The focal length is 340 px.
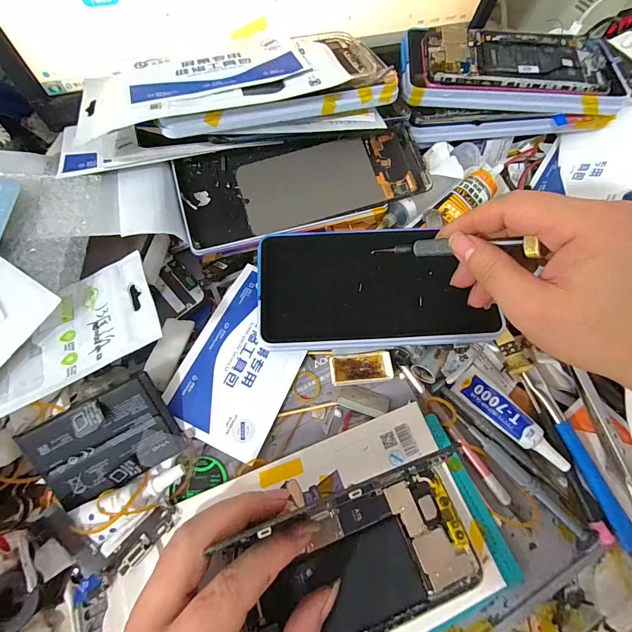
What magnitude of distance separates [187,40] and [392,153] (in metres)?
0.198

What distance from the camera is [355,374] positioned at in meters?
0.271

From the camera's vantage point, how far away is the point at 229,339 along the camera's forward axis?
264 millimetres

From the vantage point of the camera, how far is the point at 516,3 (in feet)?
1.473

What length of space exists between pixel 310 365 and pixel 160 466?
130 mm

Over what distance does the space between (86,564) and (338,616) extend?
15.8 centimetres

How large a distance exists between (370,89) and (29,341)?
299 mm

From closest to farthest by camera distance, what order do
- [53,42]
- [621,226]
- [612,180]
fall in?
[621,226]
[53,42]
[612,180]

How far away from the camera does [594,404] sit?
0.260m

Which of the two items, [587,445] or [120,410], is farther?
[587,445]

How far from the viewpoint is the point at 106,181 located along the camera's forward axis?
0.261 metres

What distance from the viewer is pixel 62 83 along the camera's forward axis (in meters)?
0.263

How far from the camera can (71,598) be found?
8.41 inches

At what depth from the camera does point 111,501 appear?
0.726 ft

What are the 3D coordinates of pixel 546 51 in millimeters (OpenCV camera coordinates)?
(207, -239, 292)

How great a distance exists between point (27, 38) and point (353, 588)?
44.8 cm

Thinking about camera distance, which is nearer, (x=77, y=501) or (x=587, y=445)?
(x=77, y=501)

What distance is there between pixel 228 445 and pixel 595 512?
0.259m

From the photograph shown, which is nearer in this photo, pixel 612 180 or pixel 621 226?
pixel 621 226

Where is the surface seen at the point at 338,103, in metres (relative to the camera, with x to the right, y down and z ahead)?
(0.017, -0.166, 0.249)

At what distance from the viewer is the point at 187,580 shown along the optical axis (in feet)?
0.552

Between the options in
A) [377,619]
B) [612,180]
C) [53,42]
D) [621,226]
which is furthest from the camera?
[612,180]

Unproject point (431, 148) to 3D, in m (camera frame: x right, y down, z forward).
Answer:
(0.114, -0.168, 0.327)
